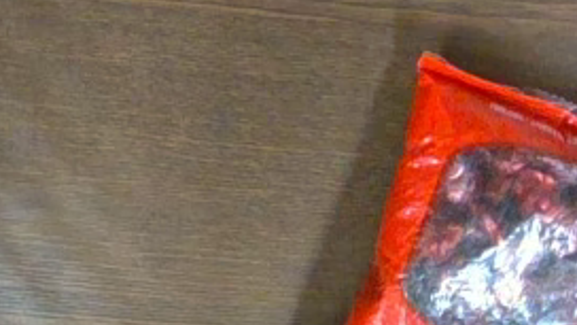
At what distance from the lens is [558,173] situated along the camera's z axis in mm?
249

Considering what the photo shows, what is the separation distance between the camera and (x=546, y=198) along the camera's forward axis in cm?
24.9

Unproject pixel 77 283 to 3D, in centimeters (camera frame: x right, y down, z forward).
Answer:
(-9.4, 5.3, 30.6)

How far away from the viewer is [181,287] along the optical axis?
0.992 ft

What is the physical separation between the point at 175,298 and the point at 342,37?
0.439ft

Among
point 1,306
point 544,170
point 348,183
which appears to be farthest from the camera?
point 1,306

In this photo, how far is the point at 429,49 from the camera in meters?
0.271

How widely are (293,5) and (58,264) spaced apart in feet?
0.502

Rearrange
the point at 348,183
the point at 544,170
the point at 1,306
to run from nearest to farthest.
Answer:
1. the point at 544,170
2. the point at 348,183
3. the point at 1,306

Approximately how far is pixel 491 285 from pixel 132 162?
0.495 feet

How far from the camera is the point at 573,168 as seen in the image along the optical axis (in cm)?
24.9

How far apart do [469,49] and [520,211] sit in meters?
0.065

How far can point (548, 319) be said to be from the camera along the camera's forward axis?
257 mm

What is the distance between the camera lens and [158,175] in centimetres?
29.1

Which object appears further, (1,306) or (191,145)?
(1,306)

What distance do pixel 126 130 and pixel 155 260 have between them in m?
0.058

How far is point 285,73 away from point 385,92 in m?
0.041

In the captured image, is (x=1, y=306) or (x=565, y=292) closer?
(x=565, y=292)

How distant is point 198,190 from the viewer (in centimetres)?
29.1

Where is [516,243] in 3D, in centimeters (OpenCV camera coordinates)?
(8.2, 2.9, 25.2)

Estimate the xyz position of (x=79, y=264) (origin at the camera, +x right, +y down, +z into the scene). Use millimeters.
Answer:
(-92, 45, 304)

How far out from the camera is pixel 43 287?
308 millimetres
